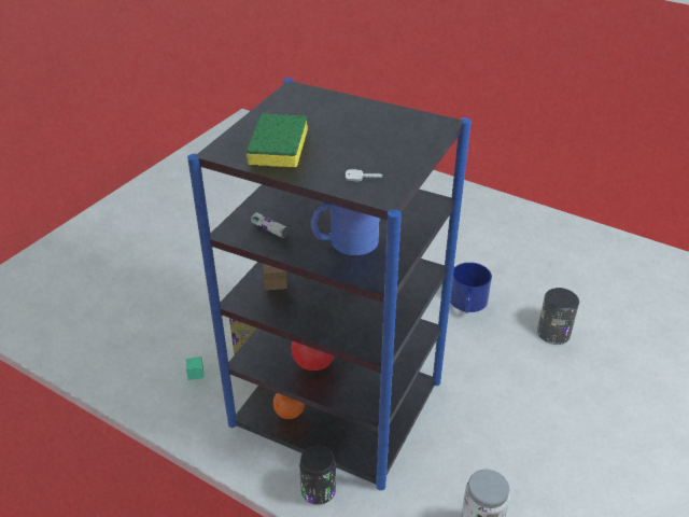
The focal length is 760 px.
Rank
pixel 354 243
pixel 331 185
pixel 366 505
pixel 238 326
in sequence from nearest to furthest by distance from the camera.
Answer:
1. pixel 331 185
2. pixel 354 243
3. pixel 366 505
4. pixel 238 326

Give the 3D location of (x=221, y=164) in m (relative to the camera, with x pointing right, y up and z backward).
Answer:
(-0.179, 0.137, -1.106)

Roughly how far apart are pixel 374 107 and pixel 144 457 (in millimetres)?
1392

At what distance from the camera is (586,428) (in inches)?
59.10

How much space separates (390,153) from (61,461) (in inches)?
60.90

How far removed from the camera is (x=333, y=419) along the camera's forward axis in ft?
4.920

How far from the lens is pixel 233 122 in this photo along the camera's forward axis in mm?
2464

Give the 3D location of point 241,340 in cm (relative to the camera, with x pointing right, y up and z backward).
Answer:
(-21.7, -17.4, -160.1)

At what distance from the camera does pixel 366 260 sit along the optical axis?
1172mm

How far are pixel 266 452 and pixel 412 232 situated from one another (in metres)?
0.540

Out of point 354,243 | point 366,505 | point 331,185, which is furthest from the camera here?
point 366,505

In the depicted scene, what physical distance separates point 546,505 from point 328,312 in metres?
0.529

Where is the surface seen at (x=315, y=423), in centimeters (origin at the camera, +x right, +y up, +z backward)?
(-5.6, -32.4, -149.1)

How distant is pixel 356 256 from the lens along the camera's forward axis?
1.178 meters

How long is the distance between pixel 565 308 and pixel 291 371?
614 millimetres

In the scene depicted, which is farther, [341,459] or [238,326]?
[238,326]

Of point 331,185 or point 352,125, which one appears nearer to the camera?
point 331,185

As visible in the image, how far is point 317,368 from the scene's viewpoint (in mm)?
1370

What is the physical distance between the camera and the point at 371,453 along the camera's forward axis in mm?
1436

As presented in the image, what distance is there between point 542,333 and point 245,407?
667 millimetres

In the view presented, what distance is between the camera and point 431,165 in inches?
43.43

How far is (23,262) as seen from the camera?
6.254 ft
